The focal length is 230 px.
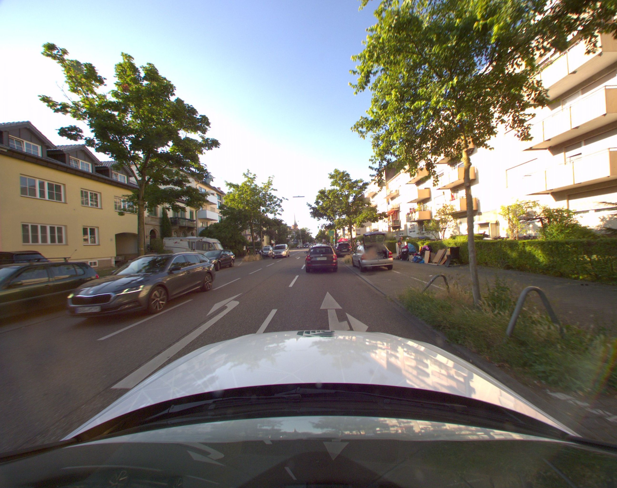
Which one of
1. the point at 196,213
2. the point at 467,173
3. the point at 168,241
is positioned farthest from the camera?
the point at 196,213

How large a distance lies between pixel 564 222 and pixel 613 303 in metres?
9.79

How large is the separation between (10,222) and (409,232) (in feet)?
131

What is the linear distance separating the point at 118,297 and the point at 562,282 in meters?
11.5

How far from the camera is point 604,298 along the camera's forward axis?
15.9ft

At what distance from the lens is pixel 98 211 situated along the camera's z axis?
19.7m

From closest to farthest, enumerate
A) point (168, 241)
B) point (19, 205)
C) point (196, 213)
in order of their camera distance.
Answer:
1. point (19, 205)
2. point (168, 241)
3. point (196, 213)

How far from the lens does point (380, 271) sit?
11.3m

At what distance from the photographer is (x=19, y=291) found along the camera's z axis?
18.3 feet

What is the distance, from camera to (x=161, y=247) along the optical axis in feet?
81.2

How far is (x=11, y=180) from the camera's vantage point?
1412 centimetres

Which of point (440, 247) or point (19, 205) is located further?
point (19, 205)

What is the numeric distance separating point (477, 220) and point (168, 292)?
23.7m

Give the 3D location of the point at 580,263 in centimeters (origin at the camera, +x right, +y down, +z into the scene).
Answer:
(723, 57, 622)

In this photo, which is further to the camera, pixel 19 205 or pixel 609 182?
pixel 19 205

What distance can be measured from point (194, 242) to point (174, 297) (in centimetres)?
2191

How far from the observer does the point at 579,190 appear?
12.6 m

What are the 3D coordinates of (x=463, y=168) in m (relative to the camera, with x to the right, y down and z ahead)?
(2.83, -1.36, 4.32)

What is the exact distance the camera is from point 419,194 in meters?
28.7

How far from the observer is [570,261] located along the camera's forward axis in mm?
6439

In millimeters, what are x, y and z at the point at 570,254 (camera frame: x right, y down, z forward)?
(7137, 327, 6404)

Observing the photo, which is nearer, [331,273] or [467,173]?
[467,173]

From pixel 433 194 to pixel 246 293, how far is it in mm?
27702
